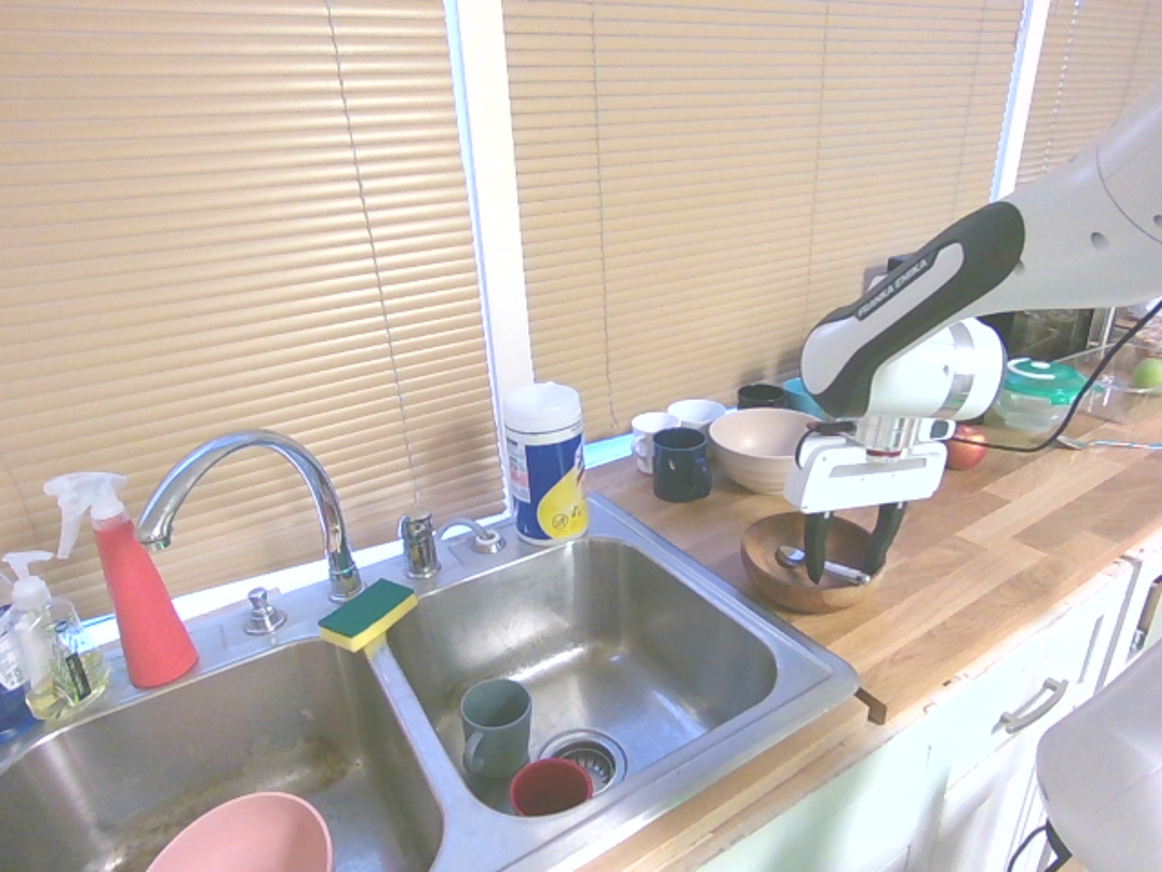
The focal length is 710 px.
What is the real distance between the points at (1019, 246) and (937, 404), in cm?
19.7
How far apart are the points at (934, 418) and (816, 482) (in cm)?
13.8
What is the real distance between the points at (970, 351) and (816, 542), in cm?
27.2
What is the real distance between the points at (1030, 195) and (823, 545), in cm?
43.2
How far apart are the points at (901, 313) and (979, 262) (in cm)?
7.5
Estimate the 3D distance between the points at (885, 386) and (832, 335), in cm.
6.3
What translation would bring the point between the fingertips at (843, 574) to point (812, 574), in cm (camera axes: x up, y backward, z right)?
0.4, 2.1, -4.3
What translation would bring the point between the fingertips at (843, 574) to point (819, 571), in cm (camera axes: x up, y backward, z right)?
1.0, 3.2, -3.9
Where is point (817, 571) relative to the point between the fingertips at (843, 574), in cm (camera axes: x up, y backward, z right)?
1.1, 3.3, -4.1
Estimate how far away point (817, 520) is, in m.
0.78
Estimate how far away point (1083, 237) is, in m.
0.44
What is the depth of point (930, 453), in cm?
79.3
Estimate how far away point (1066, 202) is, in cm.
44.3
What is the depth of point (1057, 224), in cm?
44.6
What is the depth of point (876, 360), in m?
0.58
